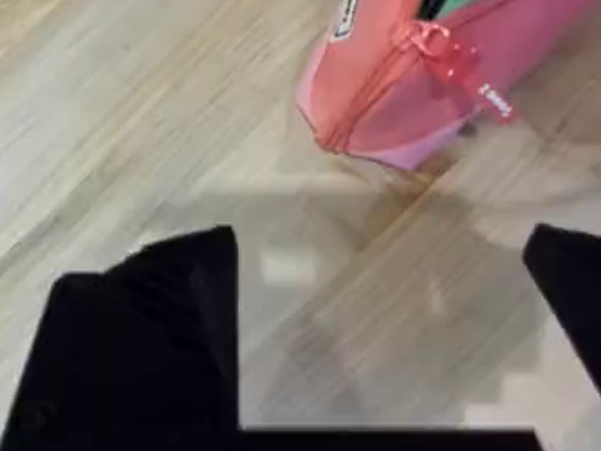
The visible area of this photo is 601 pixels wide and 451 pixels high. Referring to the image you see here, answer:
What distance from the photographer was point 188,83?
37.3 cm

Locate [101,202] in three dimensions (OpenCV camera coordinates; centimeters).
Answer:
(-11.5, -1.3, 37.0)

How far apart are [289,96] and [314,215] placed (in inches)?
2.72

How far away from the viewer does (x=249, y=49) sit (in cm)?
37.3

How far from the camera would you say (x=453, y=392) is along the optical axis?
0.362 metres

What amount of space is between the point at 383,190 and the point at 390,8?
0.367ft

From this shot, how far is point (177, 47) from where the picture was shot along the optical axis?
37.4cm

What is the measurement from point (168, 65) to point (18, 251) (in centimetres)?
13.9

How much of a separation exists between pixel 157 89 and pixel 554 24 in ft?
0.682

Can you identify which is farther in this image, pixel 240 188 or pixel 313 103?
pixel 240 188

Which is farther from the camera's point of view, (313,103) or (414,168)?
(414,168)

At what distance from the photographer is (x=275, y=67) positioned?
14.67 inches

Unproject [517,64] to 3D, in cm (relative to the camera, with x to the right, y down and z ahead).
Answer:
(9.7, -7.3, 30.7)

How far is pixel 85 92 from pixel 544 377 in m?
0.297

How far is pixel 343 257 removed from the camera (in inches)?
14.43

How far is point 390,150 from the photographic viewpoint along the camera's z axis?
340 mm

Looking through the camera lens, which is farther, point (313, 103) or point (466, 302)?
point (466, 302)

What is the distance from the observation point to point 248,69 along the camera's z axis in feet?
1.223

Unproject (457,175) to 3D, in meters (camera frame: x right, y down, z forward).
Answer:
(0.085, -0.027, 0.368)

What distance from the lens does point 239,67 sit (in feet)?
1.224

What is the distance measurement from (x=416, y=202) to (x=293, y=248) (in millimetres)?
71
